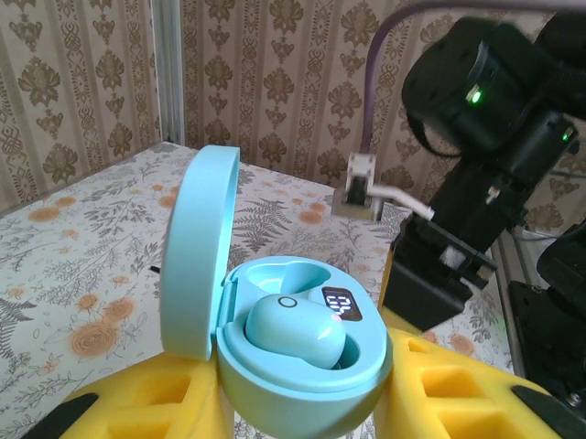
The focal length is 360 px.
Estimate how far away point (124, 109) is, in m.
0.726
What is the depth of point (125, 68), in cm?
69.8
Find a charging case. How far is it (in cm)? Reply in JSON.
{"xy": [291, 398], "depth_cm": 6.2}
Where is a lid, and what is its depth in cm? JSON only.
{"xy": [194, 267], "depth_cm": 5.8}
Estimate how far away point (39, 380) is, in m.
0.323
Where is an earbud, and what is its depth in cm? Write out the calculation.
Pixel: (287, 325)
Endpoints: (249, 312), (344, 343)
Apparent span = sqrt((344 - 249)^2 + (343 - 312)^2) = 100 px
True span: about 2.0 cm
Depth = focal length * true span / apparent span = 360 * 2.0 / 100 = 7.2 cm
